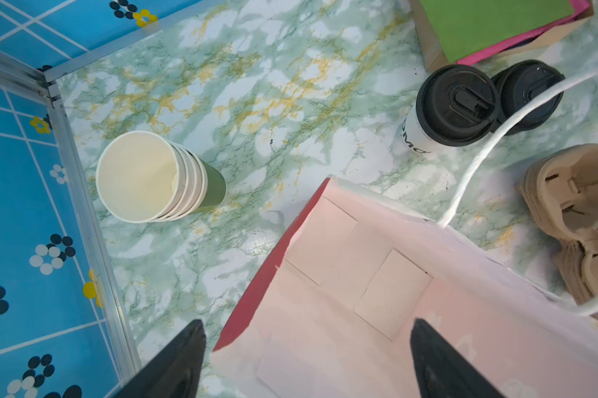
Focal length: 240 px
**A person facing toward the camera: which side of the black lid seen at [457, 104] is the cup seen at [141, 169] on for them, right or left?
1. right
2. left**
1.

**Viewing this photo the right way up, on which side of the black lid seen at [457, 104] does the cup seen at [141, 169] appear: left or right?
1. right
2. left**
2.

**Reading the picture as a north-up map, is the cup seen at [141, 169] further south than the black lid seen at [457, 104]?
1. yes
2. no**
1.

